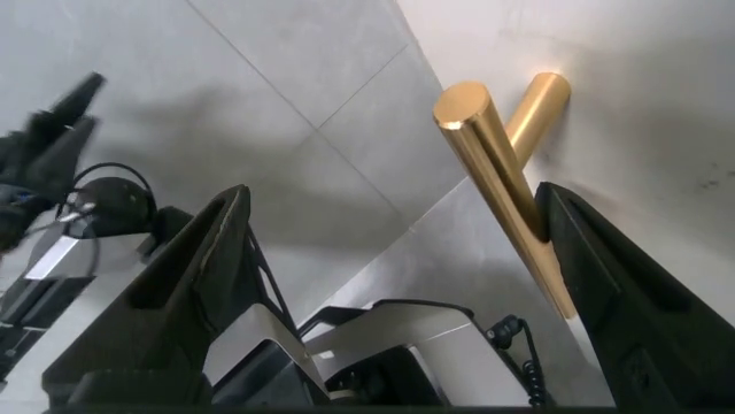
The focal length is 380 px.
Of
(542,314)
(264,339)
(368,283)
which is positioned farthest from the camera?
(368,283)

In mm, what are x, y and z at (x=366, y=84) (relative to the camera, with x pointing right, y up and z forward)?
(-1, 200, 616)

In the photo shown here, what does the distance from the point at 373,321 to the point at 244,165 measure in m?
0.336

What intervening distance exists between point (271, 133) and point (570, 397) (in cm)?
64.9

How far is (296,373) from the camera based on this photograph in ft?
1.269

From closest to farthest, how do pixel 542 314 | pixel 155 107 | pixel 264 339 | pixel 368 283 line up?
1. pixel 264 339
2. pixel 155 107
3. pixel 542 314
4. pixel 368 283

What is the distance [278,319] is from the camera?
43.6cm

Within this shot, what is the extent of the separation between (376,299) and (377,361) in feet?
1.051

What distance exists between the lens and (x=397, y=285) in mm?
864

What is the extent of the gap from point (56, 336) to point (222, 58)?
0.581 m

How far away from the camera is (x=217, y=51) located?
50.5 centimetres

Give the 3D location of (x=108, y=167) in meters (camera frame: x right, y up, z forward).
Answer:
(-0.383, 0.058, 0.552)

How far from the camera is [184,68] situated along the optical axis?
0.505 metres

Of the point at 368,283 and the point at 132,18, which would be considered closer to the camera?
the point at 132,18

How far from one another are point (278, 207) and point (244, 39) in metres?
0.309

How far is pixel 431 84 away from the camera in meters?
0.662

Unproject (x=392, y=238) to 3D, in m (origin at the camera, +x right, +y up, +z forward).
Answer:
(0.059, -0.076, 0.898)

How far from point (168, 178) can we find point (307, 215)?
26.0cm

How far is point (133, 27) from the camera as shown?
456mm

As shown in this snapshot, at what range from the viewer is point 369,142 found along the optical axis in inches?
27.32

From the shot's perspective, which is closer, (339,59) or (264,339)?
(264,339)

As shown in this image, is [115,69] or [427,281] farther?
[427,281]

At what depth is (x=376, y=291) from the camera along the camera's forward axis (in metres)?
0.887
